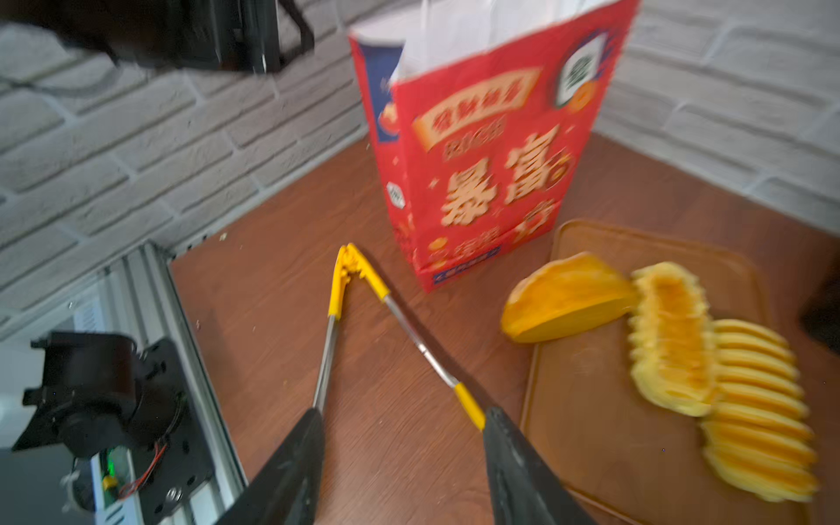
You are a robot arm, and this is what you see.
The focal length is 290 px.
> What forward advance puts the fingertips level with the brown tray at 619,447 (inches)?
5in
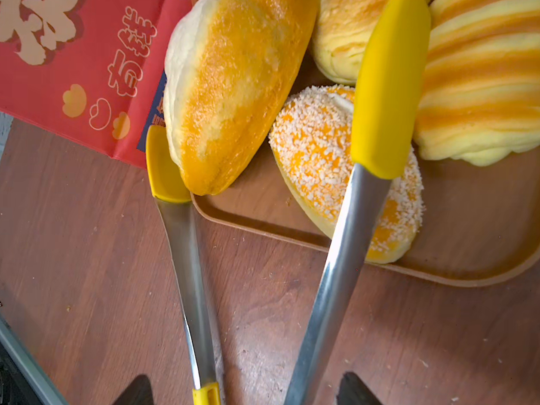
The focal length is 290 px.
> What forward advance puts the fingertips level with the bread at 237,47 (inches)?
4in
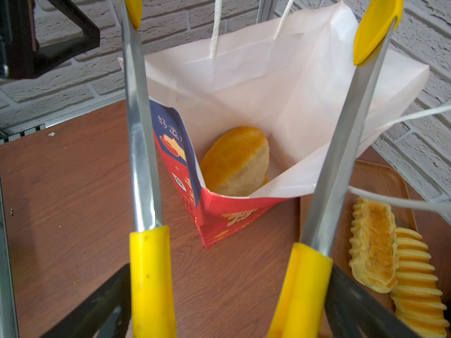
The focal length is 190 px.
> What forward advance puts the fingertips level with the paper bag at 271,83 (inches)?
7in
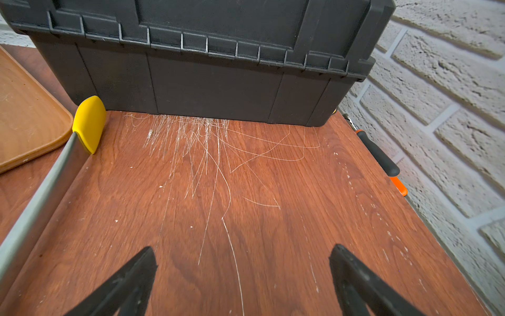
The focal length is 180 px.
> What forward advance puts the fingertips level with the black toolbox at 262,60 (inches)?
7in
